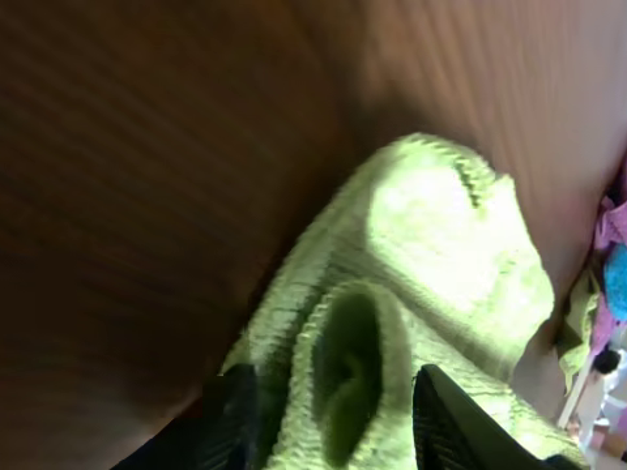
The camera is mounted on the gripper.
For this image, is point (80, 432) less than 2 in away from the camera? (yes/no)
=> No
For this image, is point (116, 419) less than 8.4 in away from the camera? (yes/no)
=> Yes
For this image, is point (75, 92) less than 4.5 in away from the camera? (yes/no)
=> Yes
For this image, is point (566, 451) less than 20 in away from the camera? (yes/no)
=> Yes
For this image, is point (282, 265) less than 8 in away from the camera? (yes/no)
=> Yes
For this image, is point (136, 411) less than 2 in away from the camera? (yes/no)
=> No
